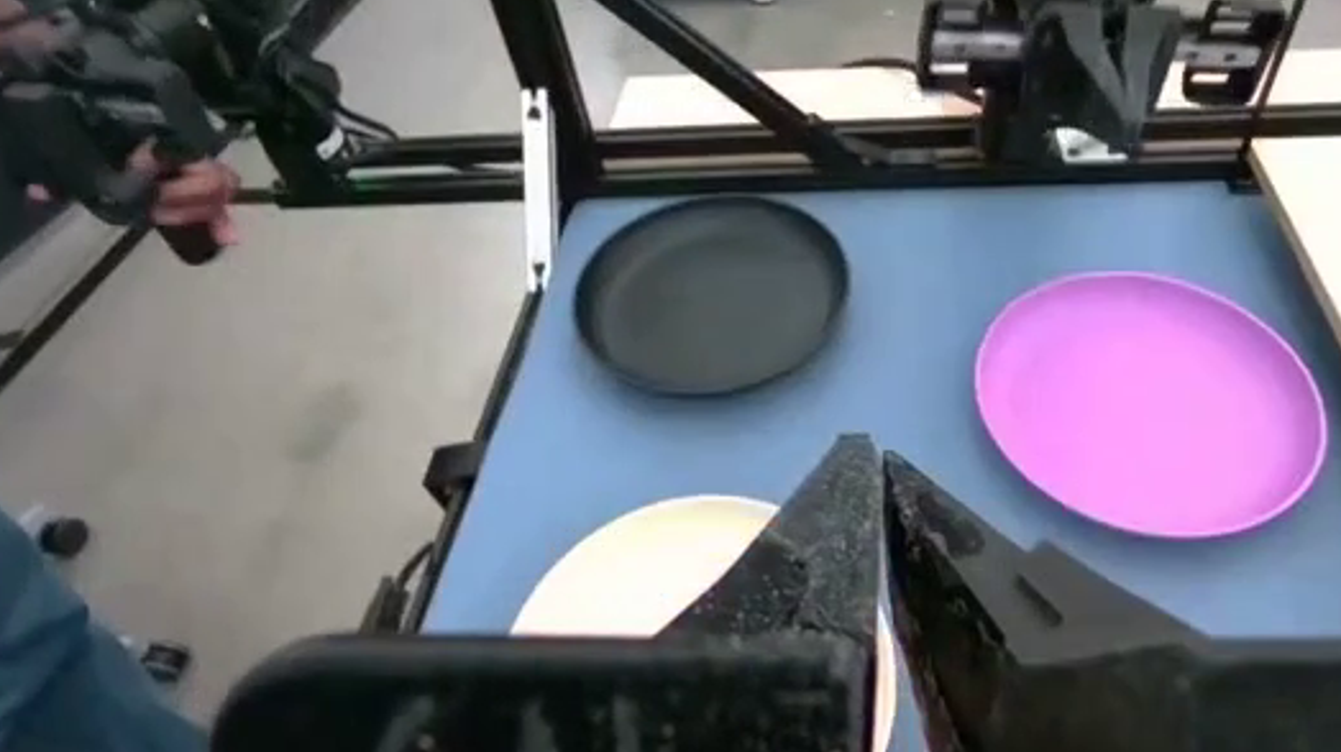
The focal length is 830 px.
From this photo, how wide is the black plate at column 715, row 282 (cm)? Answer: around 18.8cm
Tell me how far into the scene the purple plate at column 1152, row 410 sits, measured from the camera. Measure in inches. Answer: around 19.5in
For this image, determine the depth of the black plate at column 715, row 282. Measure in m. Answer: around 0.605m
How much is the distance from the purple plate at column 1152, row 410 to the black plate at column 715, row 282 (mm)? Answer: around 304mm
